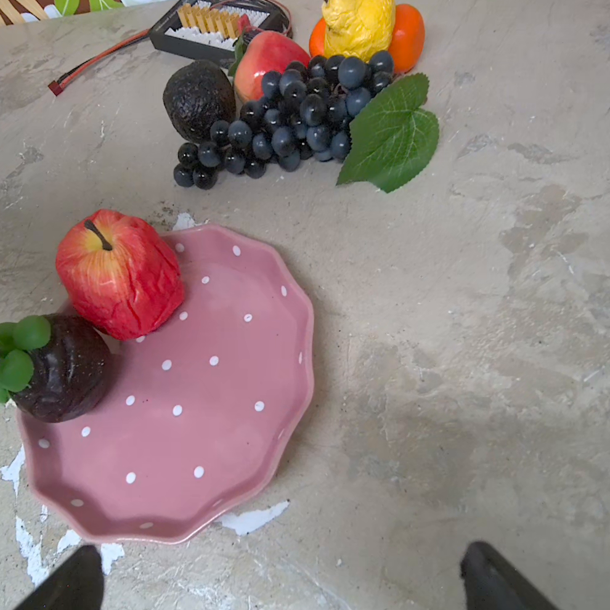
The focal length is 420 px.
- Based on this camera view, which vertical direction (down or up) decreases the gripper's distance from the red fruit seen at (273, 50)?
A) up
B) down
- A
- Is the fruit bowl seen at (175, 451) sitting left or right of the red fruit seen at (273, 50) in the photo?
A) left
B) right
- A
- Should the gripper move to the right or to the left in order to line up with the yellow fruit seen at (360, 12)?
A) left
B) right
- B
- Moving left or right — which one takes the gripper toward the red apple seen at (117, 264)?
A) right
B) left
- B
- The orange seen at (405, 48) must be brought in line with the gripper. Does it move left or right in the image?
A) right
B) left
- B
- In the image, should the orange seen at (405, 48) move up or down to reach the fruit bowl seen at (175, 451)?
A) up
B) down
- B
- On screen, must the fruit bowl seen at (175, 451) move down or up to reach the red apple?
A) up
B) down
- A
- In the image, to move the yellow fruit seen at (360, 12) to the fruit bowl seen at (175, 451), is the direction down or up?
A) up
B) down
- B
